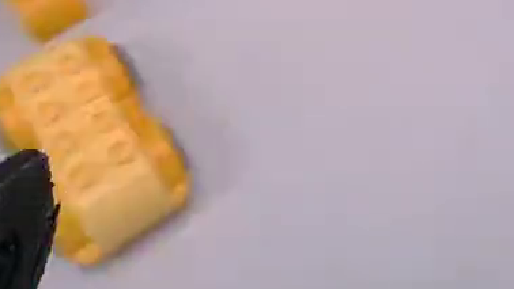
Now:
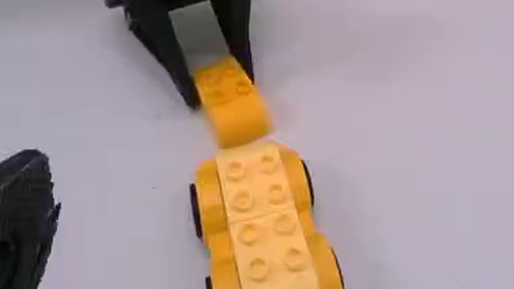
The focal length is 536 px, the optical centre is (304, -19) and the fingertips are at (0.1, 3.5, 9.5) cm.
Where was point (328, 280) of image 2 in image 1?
[163, 158]
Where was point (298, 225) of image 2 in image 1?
[119, 116]
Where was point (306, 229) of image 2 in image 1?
[130, 117]
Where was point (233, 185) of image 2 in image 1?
[34, 97]
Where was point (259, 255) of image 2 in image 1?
[79, 161]
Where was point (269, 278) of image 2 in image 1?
[96, 180]
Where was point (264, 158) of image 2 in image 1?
[65, 57]
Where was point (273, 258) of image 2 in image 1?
[96, 159]
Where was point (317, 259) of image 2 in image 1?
[147, 142]
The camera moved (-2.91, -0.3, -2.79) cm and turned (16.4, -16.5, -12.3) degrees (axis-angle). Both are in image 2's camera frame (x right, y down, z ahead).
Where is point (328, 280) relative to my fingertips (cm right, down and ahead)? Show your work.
Same point in image 1: (163, 158)
Lens distortion: small
Without the rotation = (163, 158) rotated by (-16.4, 16.5, 12.3) degrees = (257, 315)
Parallax in x = 257 − 328 = -71 px
Pixels from centre = 257 − 304 = -47 px
Depth = (focal length × move right − pixels from centre × move ahead) ÷ parallax = (536 × (-2.91) − (-47) × (-2.79)) ÷ (-71) = (-1559.76 − 131.13) ÷ (-71) = -1690.89 ÷ (-71) = 23.8 cm
Right of the camera = (x − centre x) × depth ÷ focal length = (328 − 304) × 23.8 ÷ 536 = 1.1 cm
Down from the camera = (y − centre y) × depth ÷ focal length = (280 − (-19)) × 23.8 ÷ 536 = 13.3 cm
From the fingertips = (right, down, depth) − fingertips = (1.1, 13.3, 23.8) − (0.1, 3.5, 9.5) = (1.0, 9.8, 14.3) cm
Would the fingertips close on that exact spot? no
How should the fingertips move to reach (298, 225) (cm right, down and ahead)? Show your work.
Same point in image 1: (119, 116)
Lens distortion: small
Without the rotation = (119, 116) rotated by (-16.4, 16.5, 12.3) degrees = (227, 251)
Parallax in x = 227 − 298 = -71 px
Pixels from centre = 227 − 304 = -77 px
Depth = (focal length × move right − pixels from centre × move ahead) ÷ parallax = (536 × (-2.91) − (-77) × (-2.79)) ÷ (-71) = (-1559.76 − 214.83) ÷ (-71) = -1774.59 ÷ (-71) = 25.0 cm
Right of the camera ≈ -0.3 cm
Down from the camera ≈ 11.6 cm
From the fingertips = (right, down, depth) − fingertips = (-0.3, 11.6, 25.0) − (0.1, 3.5, 9.5) = (-0.4, 8.1, 15.5) cm
Would the fingertips close on that exact spot? no
